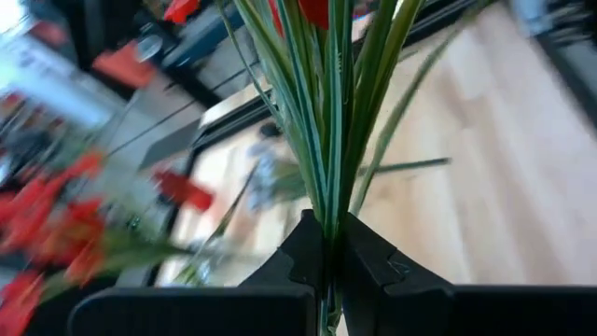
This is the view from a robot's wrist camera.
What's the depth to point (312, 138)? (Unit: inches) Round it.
4 inches
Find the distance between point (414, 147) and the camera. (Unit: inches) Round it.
16 inches
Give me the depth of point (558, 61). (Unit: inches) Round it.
14 inches
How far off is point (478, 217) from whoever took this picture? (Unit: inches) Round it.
12 inches
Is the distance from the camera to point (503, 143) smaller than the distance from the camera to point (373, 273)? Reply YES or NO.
NO
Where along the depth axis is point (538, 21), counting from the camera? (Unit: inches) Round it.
15 inches
